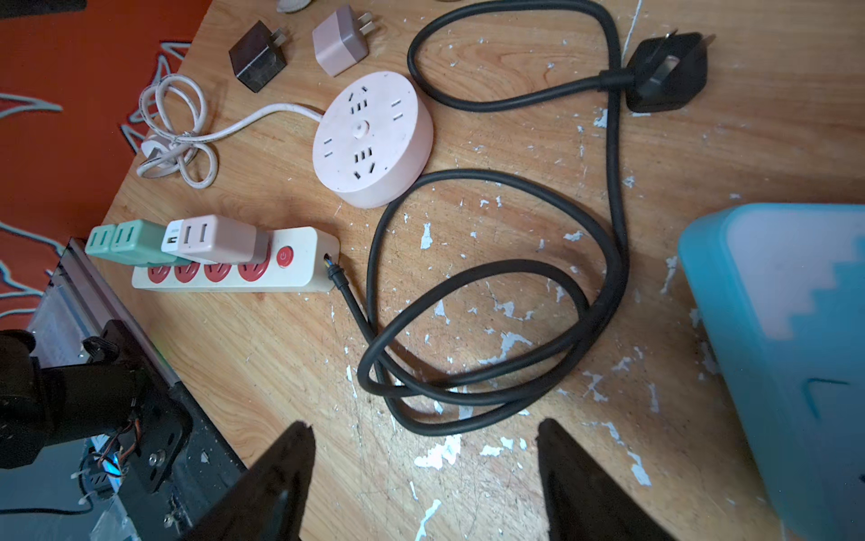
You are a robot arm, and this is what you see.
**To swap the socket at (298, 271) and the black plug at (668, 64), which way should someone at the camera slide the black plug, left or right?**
left

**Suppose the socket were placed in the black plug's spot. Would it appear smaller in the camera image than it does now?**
no

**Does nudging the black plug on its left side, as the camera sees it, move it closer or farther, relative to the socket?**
farther

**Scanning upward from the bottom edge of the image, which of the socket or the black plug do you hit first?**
the socket

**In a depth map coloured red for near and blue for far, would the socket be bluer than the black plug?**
yes

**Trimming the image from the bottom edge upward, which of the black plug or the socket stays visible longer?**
the black plug

